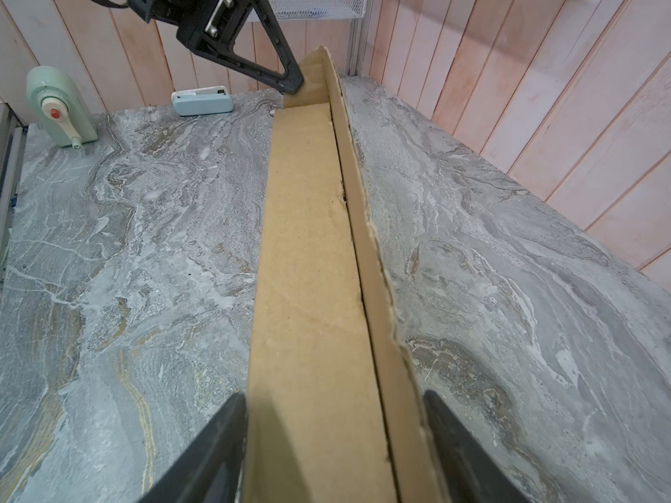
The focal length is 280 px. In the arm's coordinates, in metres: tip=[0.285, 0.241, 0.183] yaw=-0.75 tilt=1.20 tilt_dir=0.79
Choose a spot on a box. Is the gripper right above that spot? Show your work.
Box: at (339, 430)
Spot straight below the gripper: (327, 410)
Offset right in the image ≈ 0.004 m
Offset up in the image ≈ -0.006 m
Image right, in the arm's axes = (cos(yaw), sin(yaw)) = (cos(-0.75), sin(-0.75)) = (0.732, -0.682)
Image up, in the arm's axes = (-sin(yaw), cos(yaw)) = (0.682, 0.732)
Move = offset right × image right + offset up × image up = 0.004 × (0.732, -0.682) + (-0.006) × (0.682, 0.732) = (-0.001, -0.007) m
Target = tip + move = (0.285, 0.241) + (-0.001, -0.007) = (0.284, 0.234) m
Length of the move = √((-0.001)² + (-0.007)²) = 0.007 m
Lined up (within 0.02 m)? 0.007 < 0.02, so yes
